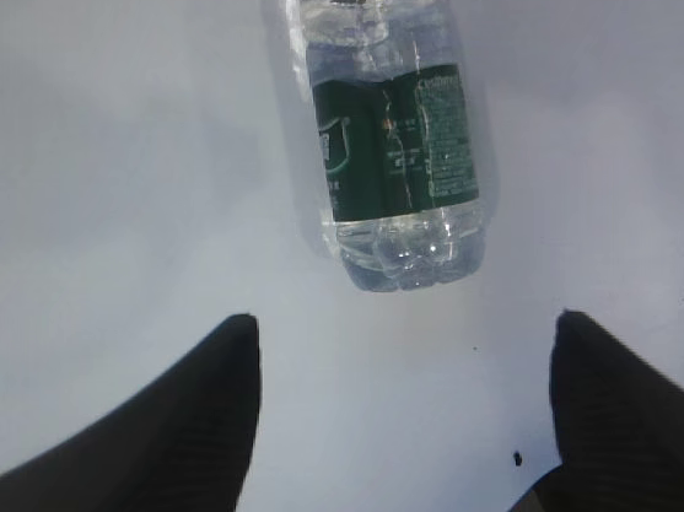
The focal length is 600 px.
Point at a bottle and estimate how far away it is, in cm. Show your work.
Position in the image: (375, 14)
Opposite edges: (317, 113), (462, 90)
Size in the image = √((462 − 317)² + (113 − 90)²) = 147 px
Actual size ≈ 5.6 cm
Depth = focal length × actual size / size in the image = 600 × 5.6 / 147 = 22.9 cm
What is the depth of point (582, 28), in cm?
27.6
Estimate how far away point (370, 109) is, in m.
0.218
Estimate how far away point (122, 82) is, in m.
0.270
